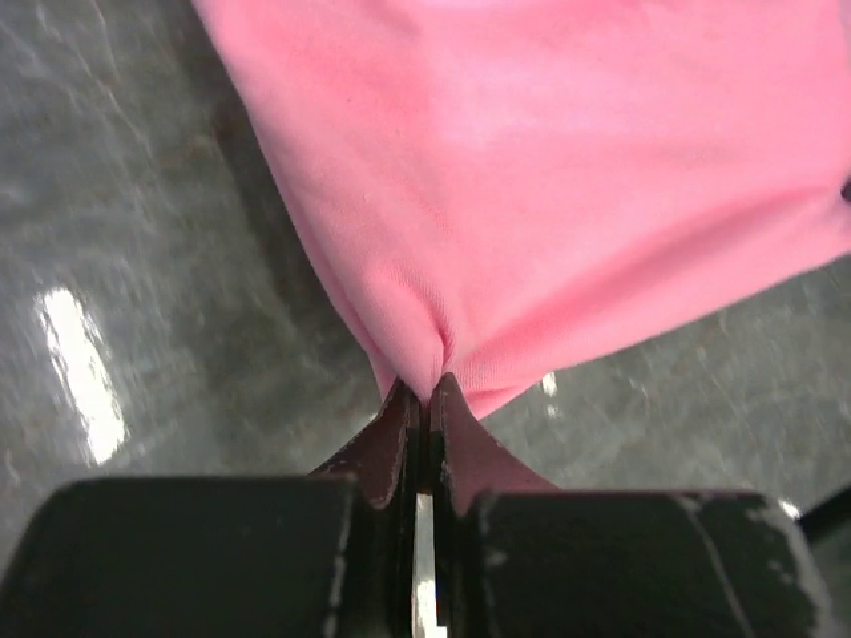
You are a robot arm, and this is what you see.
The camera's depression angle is 66°.
